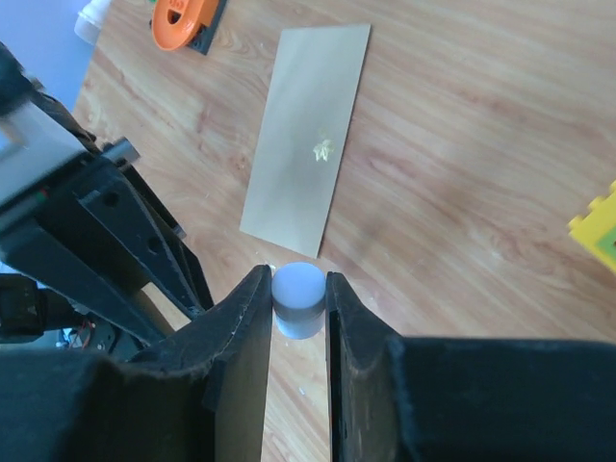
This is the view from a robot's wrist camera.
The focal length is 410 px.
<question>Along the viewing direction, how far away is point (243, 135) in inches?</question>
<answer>18.2 in.</answer>
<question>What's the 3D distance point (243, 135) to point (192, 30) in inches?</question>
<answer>5.9 in.</answer>
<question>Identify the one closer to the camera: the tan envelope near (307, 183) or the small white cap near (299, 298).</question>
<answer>The small white cap.</answer>
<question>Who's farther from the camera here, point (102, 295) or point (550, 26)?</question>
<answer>Point (550, 26).</answer>
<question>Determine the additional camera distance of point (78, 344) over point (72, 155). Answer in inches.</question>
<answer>18.2 in.</answer>
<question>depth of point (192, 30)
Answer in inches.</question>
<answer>19.2 in.</answer>
